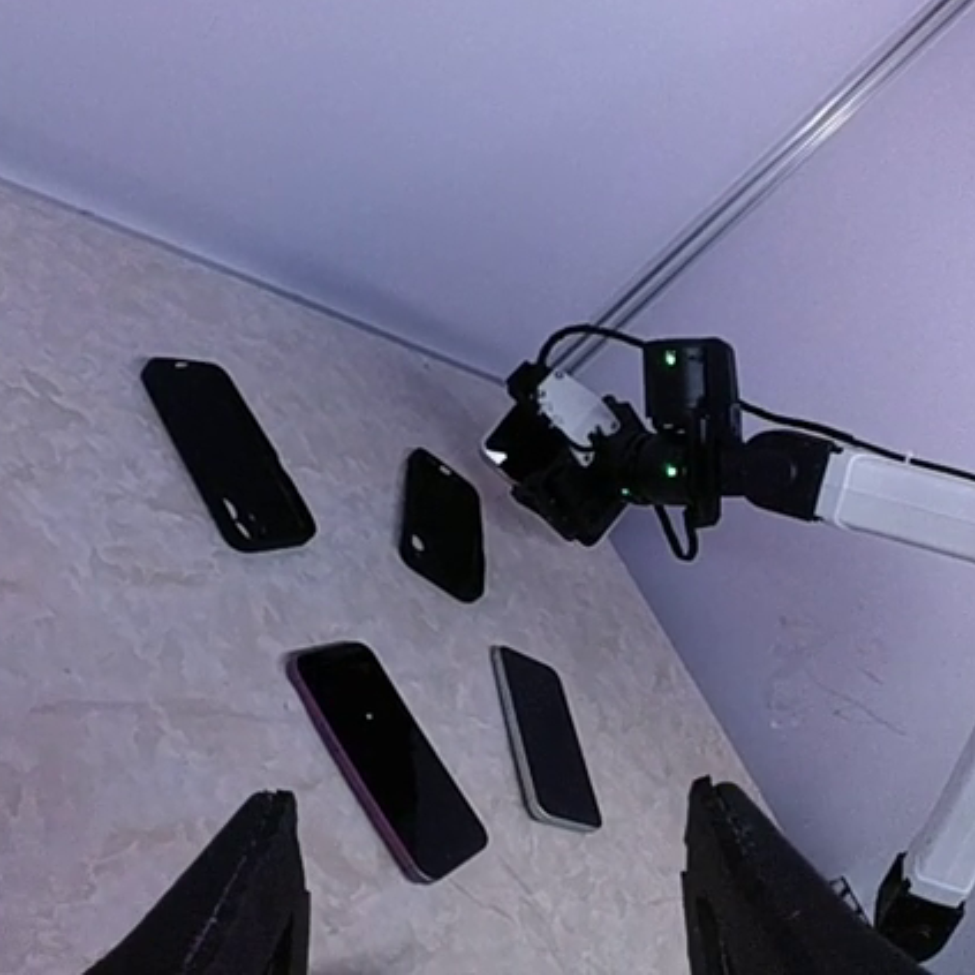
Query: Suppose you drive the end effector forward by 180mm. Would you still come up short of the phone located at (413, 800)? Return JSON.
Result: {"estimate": true}
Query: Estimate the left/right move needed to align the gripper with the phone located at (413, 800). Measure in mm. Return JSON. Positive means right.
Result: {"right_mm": -39}
